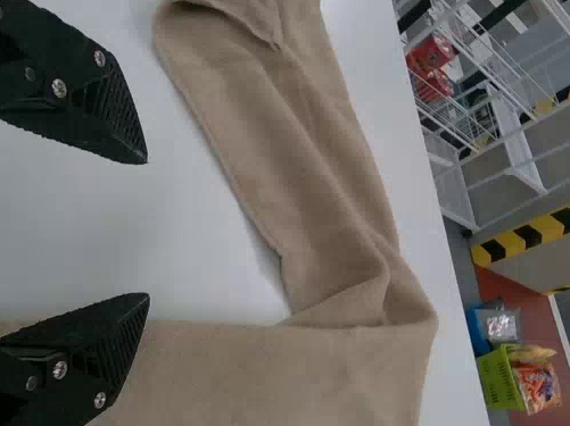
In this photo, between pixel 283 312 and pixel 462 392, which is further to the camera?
pixel 462 392

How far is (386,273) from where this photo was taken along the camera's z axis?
37.1 cm

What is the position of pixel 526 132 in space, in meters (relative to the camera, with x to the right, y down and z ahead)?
(1.270, -0.427, 2.304)

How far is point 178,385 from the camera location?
0.896 feet

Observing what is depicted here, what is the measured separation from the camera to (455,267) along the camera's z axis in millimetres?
2159

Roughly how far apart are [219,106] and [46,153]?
15.5 cm

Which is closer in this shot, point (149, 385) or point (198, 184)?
point (149, 385)

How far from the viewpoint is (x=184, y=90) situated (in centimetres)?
38.5

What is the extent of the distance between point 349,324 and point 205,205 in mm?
146

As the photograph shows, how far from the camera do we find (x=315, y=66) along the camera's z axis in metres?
0.52

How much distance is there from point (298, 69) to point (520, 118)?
222.8 centimetres

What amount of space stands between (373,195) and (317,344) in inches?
7.05

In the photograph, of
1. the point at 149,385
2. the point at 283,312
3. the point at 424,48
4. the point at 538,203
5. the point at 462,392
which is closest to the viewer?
the point at 149,385

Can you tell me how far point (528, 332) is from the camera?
2340mm

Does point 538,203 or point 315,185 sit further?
point 538,203

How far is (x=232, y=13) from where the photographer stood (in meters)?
0.43

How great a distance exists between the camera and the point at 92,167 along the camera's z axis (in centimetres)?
30.7

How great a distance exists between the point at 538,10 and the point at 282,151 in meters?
7.01

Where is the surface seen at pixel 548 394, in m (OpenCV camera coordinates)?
(1.024, 0.709, 1.657)

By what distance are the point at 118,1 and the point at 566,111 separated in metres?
2.37

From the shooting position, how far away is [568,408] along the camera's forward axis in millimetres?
2256

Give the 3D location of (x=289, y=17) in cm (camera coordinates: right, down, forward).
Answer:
(0.6, -22.9, 52.9)

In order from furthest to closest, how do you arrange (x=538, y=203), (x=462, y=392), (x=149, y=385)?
1. (x=538, y=203)
2. (x=462, y=392)
3. (x=149, y=385)
